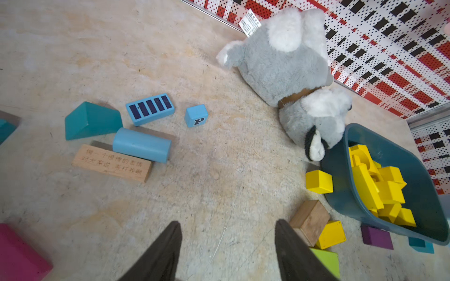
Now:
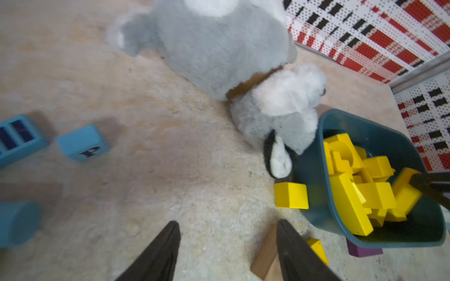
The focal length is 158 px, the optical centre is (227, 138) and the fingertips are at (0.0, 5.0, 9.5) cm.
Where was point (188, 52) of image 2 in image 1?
[264, 70]
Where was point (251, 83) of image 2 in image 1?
[301, 95]
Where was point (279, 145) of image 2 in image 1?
[318, 137]
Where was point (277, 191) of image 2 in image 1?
[307, 178]
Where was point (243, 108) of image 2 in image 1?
[293, 110]
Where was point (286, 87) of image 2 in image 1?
[326, 99]
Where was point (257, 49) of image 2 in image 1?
[308, 73]
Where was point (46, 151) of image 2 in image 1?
[172, 117]
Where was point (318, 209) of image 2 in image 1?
[340, 195]
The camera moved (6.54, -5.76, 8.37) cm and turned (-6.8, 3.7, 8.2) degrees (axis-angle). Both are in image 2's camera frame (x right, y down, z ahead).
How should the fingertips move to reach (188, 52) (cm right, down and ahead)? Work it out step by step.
Match in image 1: (264, 70)
Lens distortion: small
With the camera's turn undone = (264, 70) rotated by (6.8, -3.7, -8.2) degrees = (243, 43)
Shift in x = 243 - 188 = 55 px
Pixels from centre = 243 - 227 = 16 px
Depth = (focal length * move right - pixels from centre * move ahead) / shift = (158 * 6.54 - 16 * 8.37) / 55 = (1033.32 - 133.92) / 55 = 899.4 / 55 = 16.4 cm
Right of the camera ≈ -4.0 cm
Down from the camera ≈ -8.5 cm
Offset = (right, down, depth) - fingertips = (-4.0, -8.5, 16.4) - (0.0, 5.0, 9.5) = (-4.0, -13.5, 6.9) cm
Would closing now pinch that exact spot? no
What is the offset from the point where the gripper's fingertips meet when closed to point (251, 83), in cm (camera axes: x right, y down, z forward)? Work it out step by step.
Match in image 1: (301, 95)
Lens distortion: small
With the camera's turn undone = (301, 95) rotated by (6.8, -3.7, -8.2) degrees = (284, 66)
Shift in x = 284 - 251 = 33 px
Pixels from centre = 284 - 227 = 57 px
Depth = (focal length * move right - pixels from centre * move ahead) / shift = (158 * 6.54 - 57 * 8.37) / 33 = (1033.32 - 477.09) / 33 = 556.23 / 33 = 16.9 cm
Right of the camera ≈ 2.6 cm
Down from the camera ≈ -5.5 cm
Offset = (right, down, depth) - fingertips = (2.6, -5.5, 16.9) - (0.0, 5.0, 9.5) = (2.6, -10.5, 7.4) cm
Would closing now pinch that exact spot? no
